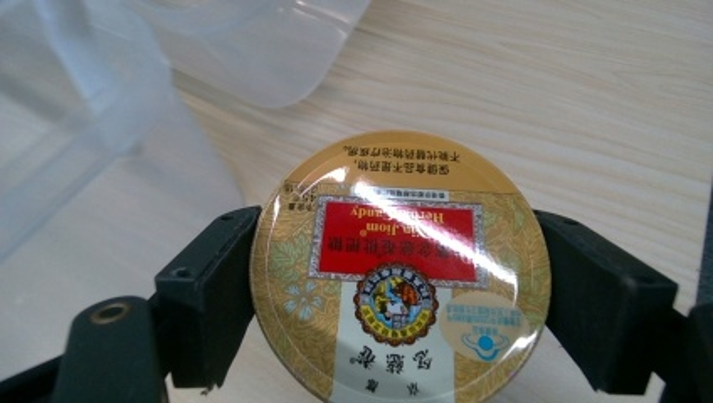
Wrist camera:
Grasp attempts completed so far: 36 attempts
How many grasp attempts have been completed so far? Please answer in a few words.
36 attempts

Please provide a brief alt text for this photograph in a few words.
Gripper around a round herbal candy tin

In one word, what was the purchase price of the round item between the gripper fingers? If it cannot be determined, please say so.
Unknown

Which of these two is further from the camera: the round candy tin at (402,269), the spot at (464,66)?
The spot at (464,66)

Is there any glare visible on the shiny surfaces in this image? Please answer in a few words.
Yes, bright reflective glare.

